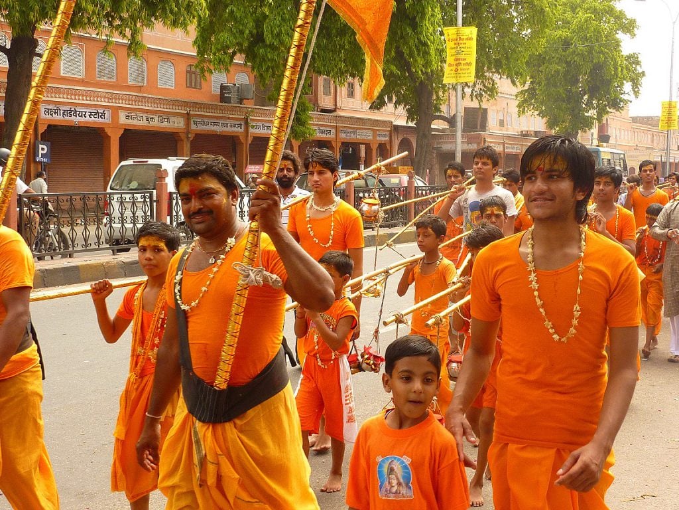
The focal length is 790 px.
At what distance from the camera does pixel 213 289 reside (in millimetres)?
2766

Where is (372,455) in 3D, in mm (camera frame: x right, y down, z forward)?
(126, 753, 2975)

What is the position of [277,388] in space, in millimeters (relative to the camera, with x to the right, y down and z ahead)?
(-224, 483, 2852)

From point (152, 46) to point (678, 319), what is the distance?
81.4 feet

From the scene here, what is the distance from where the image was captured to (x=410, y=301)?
10742 mm

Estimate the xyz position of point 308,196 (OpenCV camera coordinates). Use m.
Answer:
(-0.23, -0.42, 5.71)

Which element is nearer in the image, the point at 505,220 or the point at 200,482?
the point at 200,482

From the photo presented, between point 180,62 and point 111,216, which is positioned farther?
point 180,62

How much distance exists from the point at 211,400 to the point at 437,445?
0.84 m

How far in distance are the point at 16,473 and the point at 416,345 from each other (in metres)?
1.72

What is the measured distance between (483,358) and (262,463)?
87cm

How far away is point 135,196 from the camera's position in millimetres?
14367

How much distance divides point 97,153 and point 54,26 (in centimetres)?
2530

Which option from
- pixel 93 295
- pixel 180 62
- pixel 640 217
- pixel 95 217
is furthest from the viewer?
pixel 180 62

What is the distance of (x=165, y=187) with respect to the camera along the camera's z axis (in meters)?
14.4

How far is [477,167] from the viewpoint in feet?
22.6

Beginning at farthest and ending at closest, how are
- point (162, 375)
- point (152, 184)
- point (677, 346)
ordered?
1. point (152, 184)
2. point (677, 346)
3. point (162, 375)

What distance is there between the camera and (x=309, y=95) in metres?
35.1

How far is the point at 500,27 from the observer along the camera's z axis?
3108 centimetres

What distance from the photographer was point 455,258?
23.7 ft

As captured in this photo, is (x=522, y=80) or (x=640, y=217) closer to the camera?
(x=640, y=217)

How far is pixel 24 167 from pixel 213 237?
1895 cm

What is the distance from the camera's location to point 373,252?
17.1m
